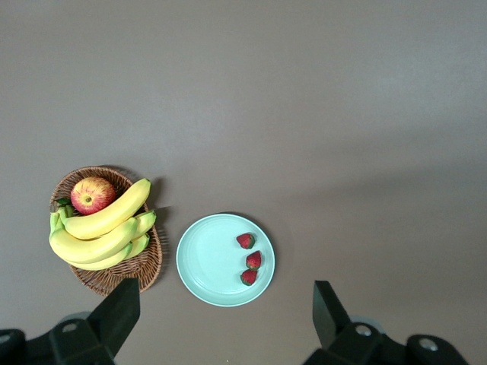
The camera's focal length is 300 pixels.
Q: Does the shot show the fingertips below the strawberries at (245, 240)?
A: yes
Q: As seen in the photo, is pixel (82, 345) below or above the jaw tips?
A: below
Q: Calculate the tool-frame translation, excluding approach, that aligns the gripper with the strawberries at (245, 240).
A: 0.9 centimeters right and 8.3 centimeters down
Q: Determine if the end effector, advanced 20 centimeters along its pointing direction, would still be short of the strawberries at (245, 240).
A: yes
